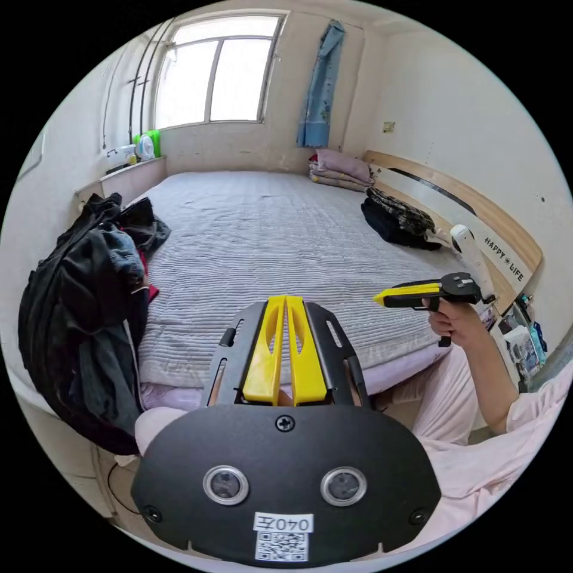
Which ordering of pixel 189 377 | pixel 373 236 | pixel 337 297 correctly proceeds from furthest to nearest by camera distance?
pixel 373 236 → pixel 337 297 → pixel 189 377

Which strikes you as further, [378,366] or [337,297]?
[337,297]

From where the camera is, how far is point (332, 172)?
170.4 cm

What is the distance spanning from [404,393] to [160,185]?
2604 millimetres

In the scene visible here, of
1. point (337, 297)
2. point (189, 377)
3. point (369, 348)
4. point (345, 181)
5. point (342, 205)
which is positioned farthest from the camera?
point (345, 181)

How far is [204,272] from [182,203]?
0.805 m

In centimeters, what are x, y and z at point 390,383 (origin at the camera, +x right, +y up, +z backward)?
(25.4, -23.5, -34.7)

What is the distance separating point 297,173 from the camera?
2.103 m

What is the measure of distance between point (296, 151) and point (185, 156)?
1565mm

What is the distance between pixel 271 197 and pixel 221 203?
37.1 centimetres

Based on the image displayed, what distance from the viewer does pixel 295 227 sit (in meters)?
0.799

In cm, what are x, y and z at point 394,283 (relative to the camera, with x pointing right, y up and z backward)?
(41.9, 3.2, -60.2)

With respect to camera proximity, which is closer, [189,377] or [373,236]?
[189,377]

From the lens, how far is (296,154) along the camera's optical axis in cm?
191.5

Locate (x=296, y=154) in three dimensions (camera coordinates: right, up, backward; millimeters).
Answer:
(87, 1932, -1916)

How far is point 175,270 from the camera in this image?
475 mm

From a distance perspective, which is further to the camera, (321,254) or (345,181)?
(345,181)

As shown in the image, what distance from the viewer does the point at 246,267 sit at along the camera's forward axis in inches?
20.99

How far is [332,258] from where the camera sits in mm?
643

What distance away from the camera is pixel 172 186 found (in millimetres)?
1221

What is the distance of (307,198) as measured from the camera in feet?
3.951

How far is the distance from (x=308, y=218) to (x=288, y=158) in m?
1.796

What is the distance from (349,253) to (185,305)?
2.126ft
